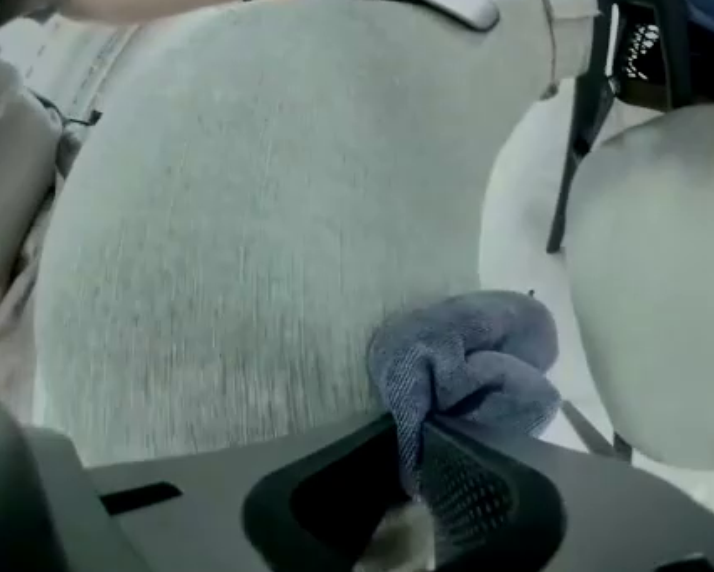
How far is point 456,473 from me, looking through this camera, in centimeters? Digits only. 6.9
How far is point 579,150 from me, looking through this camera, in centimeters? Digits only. 26.4
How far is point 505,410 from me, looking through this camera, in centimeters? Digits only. 9.5
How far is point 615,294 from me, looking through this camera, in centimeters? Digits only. 17.5
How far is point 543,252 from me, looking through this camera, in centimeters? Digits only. 62.4
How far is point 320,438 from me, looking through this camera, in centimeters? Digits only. 8.2
